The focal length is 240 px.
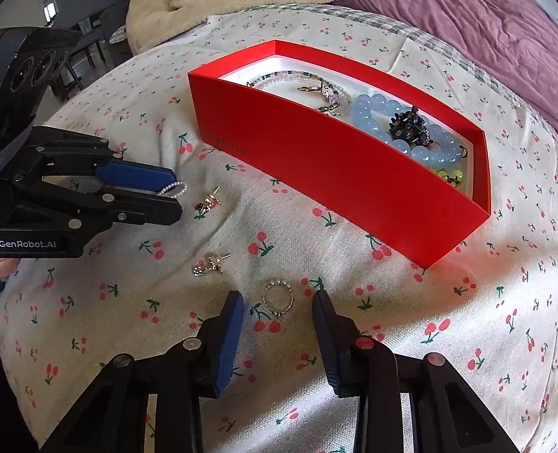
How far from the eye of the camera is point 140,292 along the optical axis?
0.112 metres

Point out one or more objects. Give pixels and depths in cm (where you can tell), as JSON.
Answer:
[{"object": "white pearl ring", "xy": [171, 186]}, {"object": "purple blanket", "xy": [494, 31]}, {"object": "silver beaded ring", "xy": [278, 296]}, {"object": "red box", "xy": [340, 168], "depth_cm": 11.2}]

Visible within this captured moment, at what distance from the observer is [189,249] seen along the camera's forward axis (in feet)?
0.418

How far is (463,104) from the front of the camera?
218 millimetres

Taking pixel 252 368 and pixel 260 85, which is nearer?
pixel 252 368

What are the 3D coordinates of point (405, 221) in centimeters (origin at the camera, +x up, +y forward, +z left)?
(0.3, 10.7, -6.2)

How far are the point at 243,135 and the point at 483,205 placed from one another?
13.4 centimetres

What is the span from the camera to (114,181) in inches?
5.30

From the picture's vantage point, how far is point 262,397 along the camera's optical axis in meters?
0.081

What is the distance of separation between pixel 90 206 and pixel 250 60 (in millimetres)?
151

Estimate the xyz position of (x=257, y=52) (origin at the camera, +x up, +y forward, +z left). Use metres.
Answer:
(0.138, 0.155, 0.016)

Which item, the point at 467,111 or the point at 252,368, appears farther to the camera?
the point at 467,111

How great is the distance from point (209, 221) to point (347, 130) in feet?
0.289

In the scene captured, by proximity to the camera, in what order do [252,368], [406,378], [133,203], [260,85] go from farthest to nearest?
1. [260,85]
2. [133,203]
3. [252,368]
4. [406,378]

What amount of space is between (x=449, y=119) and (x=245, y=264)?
16.5 cm

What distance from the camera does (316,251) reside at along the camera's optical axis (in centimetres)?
12.3

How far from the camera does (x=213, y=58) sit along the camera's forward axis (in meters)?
0.250

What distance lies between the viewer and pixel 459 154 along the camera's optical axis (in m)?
0.108
